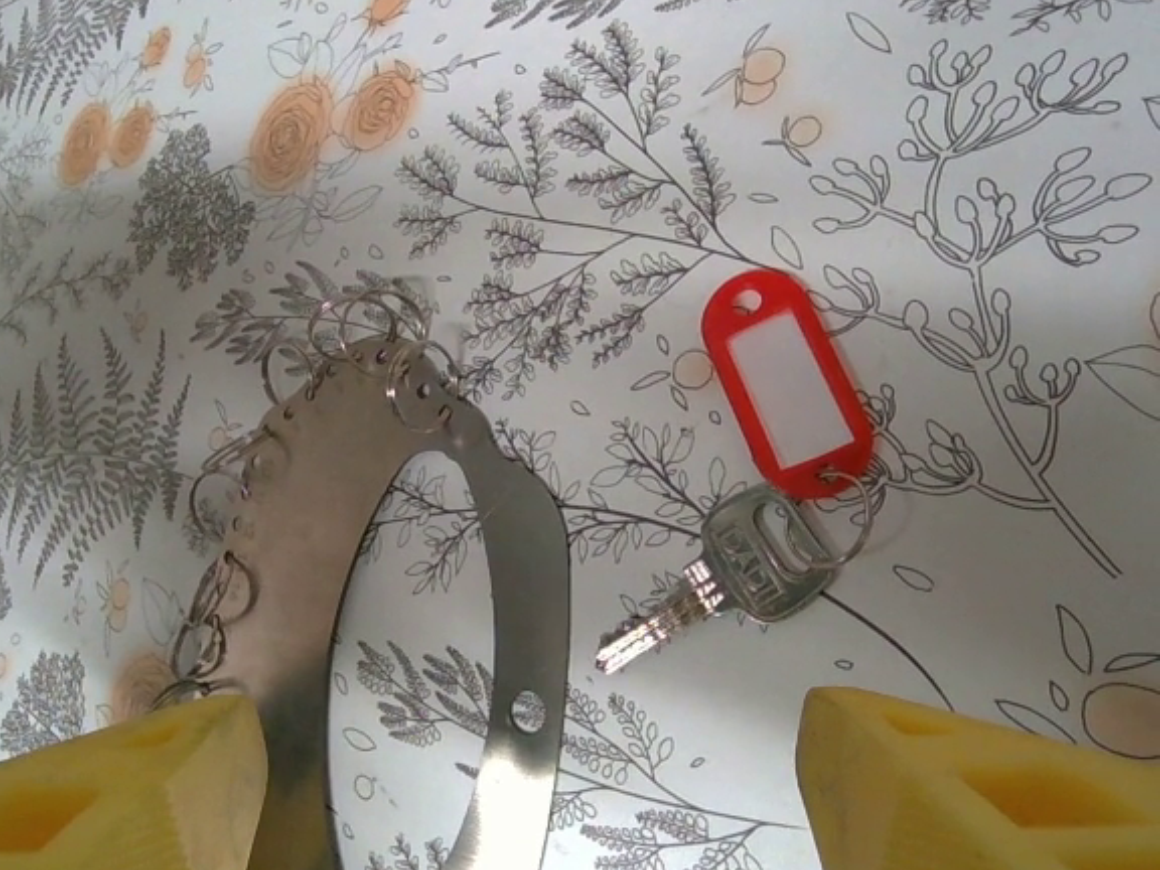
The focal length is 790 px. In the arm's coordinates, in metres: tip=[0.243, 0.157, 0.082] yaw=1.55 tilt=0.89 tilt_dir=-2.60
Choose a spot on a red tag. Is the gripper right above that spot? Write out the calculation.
Red tag: at (790, 379)
Going straight down, the gripper lands at: (731, 697)
Error right in the image ≈ 0.019 m
Error up in the image ≈ 0.059 m
Image right, in the arm's axes = (cos(yaw), sin(yaw)) = (cos(1.55), sin(1.55)) = (0.021, 1.000)
Image up, in the arm's axes = (-sin(yaw), cos(yaw)) = (-1.000, 0.021)
Move = error right * image right + error up * image up = 0.019 * (0.021, 1.000) + 0.059 * (-1.000, 0.021) = (-0.059, 0.020) m
New position = tip + move = (0.243, 0.157) + (-0.059, 0.020) = (0.184, 0.177) m
Distance to move = sqrt((-0.059)^2 + 0.020^2) = 0.062 m
Lined up (within 0.02 m)? 0.062 >= 0.02, so no
